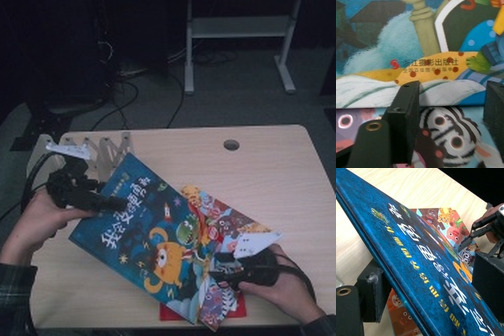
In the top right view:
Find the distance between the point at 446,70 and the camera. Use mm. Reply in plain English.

The camera is separated from the point at 446,70 by 94 mm.

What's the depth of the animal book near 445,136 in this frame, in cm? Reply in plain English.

From the viewpoint of this photo, the animal book near 445,136 is 10.3 cm away.

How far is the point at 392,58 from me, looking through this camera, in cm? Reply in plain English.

The camera sees the point at 392,58 at a depth of 9.7 cm.

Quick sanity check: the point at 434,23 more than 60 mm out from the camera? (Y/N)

Y

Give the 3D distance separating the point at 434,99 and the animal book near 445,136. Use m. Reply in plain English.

Straight-line distance, the point at 434,99 to the animal book near 445,136: 0.022 m.

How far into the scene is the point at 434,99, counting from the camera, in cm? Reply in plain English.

The point at 434,99 appears at a camera distance of 10.0 cm.

